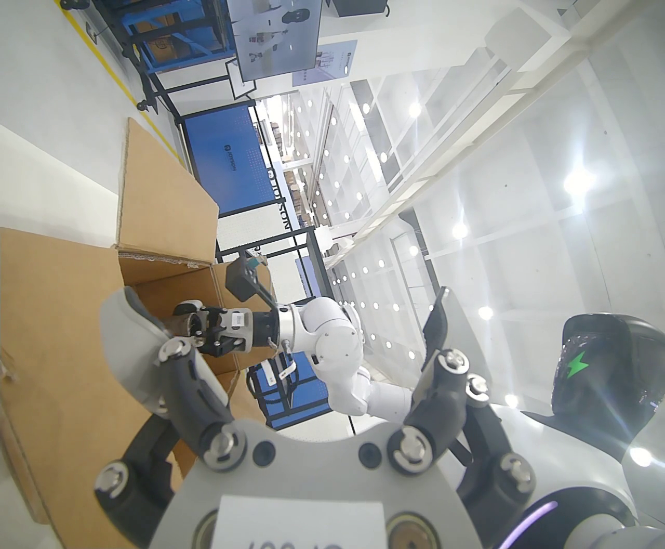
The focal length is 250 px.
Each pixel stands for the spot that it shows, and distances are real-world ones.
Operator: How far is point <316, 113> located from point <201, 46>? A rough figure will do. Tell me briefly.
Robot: I'd say 3.2 meters.
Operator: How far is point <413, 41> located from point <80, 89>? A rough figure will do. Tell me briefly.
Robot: I'd say 3.5 meters.
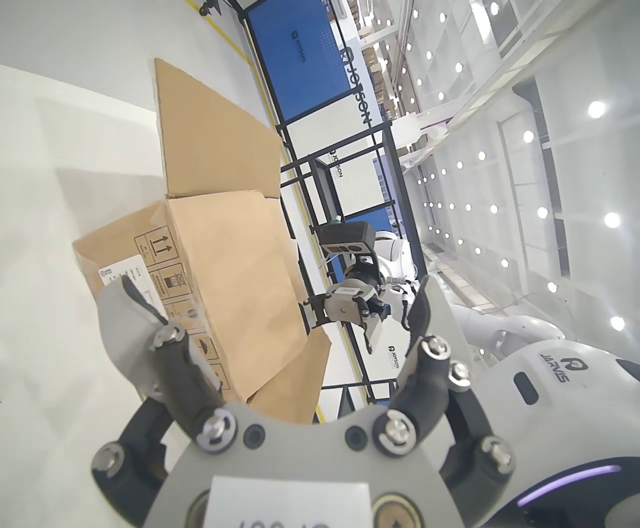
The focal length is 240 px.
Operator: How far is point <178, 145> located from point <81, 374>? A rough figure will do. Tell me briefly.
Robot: I'd say 0.3 meters.
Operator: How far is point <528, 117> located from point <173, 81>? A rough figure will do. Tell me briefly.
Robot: I'd say 6.1 meters.
